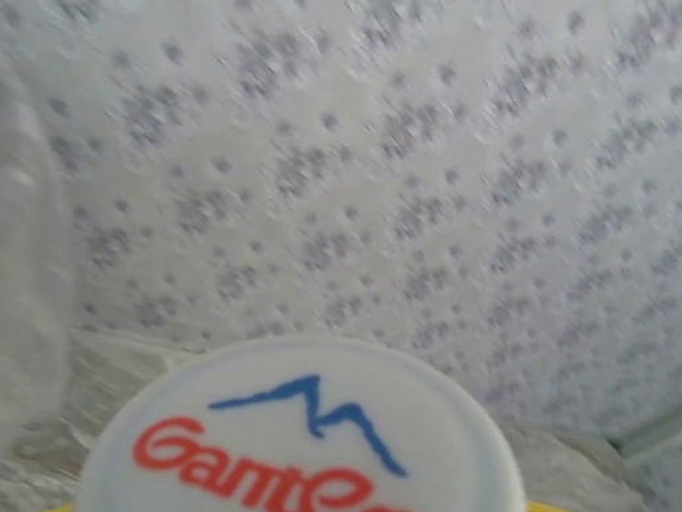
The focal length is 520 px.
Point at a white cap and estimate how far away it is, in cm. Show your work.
Position in the image: (301, 486)
Edges: (80, 487), (520, 487)
Size in the image = 520 - 80 = 440 px
True size ~ 5.2 cm
Distance = focal length * true size / size in the image = 520 * 5.2 / 440 = 6.1 cm
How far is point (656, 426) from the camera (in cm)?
80.6
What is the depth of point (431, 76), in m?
0.36
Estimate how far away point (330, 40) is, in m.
0.34
